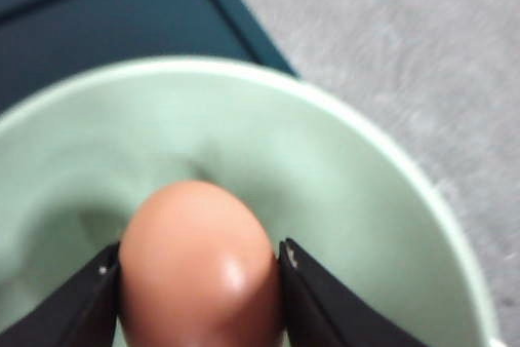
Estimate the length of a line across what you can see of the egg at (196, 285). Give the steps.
Physical size: about 3.8 cm
Edges: (120, 285), (280, 285)
Apparent size = 280 - 120 = 160 px
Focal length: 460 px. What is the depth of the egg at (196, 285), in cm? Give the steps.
Depth = focal length * physical size / apparent size = 460 * 3.8 / 160 = 10.9 cm
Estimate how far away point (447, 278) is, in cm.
11.6
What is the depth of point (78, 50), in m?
0.188
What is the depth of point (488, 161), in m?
0.197
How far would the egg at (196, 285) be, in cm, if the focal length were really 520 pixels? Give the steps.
Depth = focal length * physical size / apparent size = 520 * 3.8 / 160 = 12.3 cm
